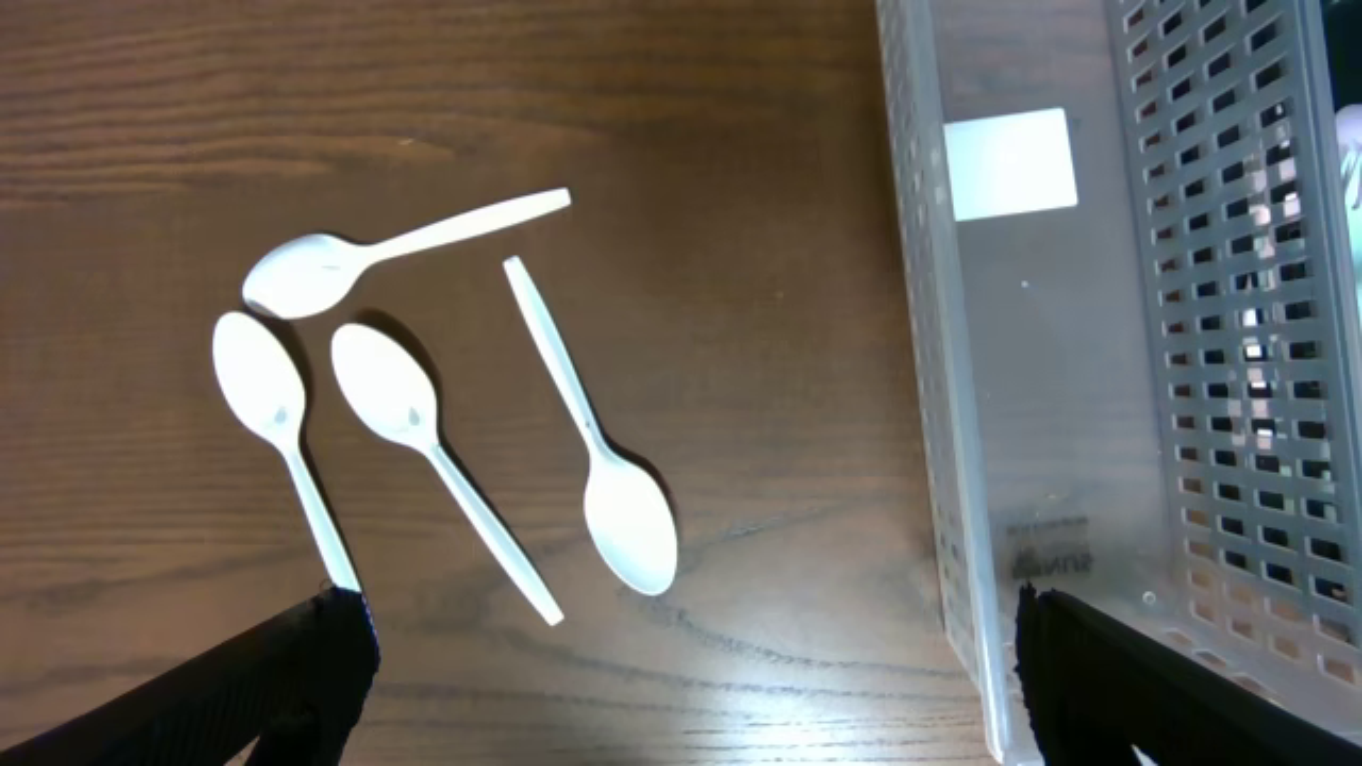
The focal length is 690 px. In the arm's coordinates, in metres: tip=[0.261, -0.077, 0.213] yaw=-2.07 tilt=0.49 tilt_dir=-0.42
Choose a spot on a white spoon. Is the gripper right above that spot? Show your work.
White spoon: at (252, 362)
Where the gripper would land: (705, 474)
Offset right in the picture ≈ -0.216 m
Offset up in the picture ≈ 0.051 m
Picture right, in the arm's axes = (cos(yaw), sin(yaw)) = (cos(-2.07), sin(-2.07)) = (-0.479, -0.878)
Picture up, in the arm's axes = (-sin(yaw), cos(yaw)) = (0.878, -0.479)
Move = offset right × picture right + offset up × picture up = -0.216 × (-0.479, -0.878) + 0.051 × (0.878, -0.479) = (0.148, 0.165) m
Goal = tip + move = (0.261, -0.077) + (0.148, 0.165) = (0.409, 0.088) m
Length of the move = √(0.148² + 0.165²) = 0.222 m
Lined up (within 0.02 m)? 0.222 ≥ 0.02, so no
